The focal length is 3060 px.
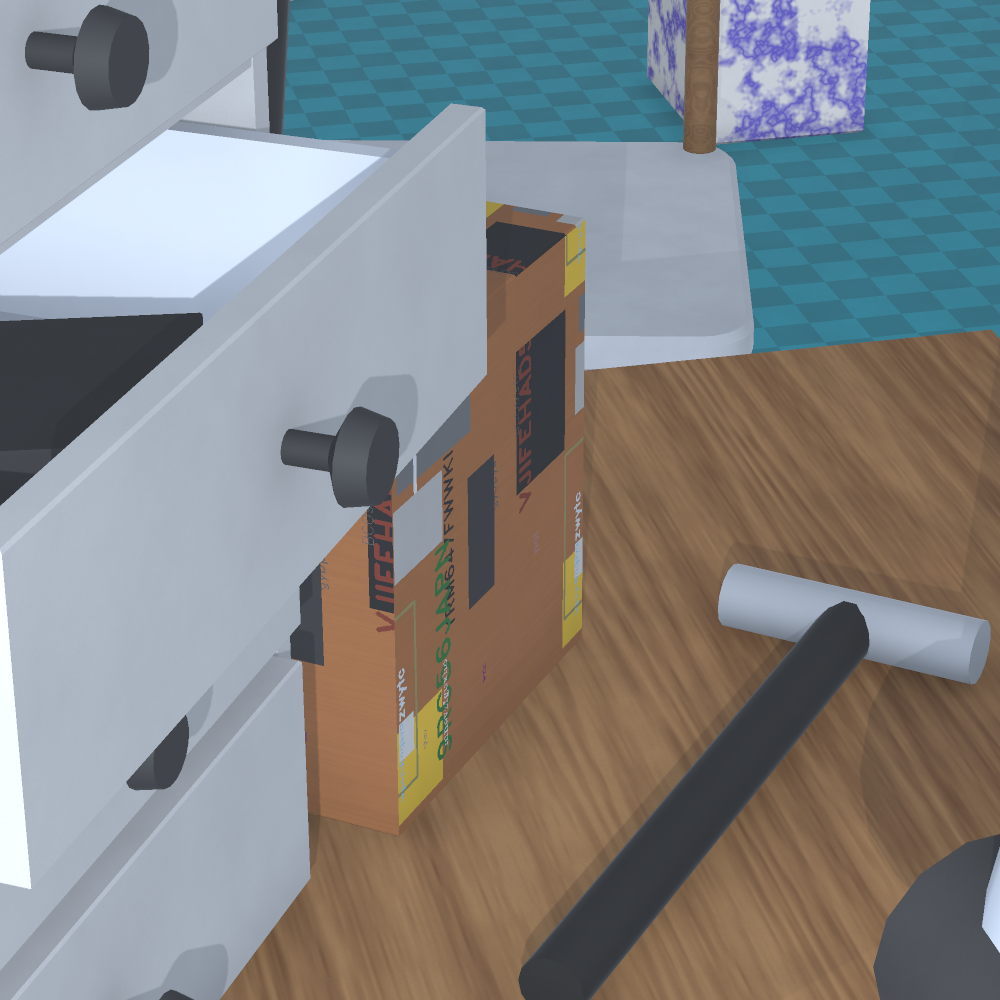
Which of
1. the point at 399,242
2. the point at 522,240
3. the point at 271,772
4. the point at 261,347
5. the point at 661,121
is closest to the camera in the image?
the point at 261,347

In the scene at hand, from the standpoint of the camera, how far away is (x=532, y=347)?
1.175m

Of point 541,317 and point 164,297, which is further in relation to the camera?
point 541,317

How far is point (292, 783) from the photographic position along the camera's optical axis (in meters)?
1.073

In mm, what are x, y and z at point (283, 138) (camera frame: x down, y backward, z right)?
(-115, -970, -69)

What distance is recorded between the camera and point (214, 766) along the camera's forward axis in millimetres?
1003

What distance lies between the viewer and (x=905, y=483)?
55.58 inches

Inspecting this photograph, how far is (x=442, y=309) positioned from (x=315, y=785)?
28.1 centimetres

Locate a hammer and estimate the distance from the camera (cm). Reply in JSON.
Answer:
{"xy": [746, 753], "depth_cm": 115.8}

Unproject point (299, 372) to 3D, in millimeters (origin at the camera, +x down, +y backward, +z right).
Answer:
(-35, -836, -55)

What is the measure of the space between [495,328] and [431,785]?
0.177 m

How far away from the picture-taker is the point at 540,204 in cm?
248.9

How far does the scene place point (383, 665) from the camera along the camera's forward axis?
44.03 inches

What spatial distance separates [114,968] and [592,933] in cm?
18.2

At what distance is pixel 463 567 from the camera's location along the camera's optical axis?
1.155 meters

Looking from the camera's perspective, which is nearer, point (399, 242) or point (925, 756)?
point (399, 242)

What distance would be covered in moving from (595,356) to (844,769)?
3.566ft

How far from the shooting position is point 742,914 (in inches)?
43.49
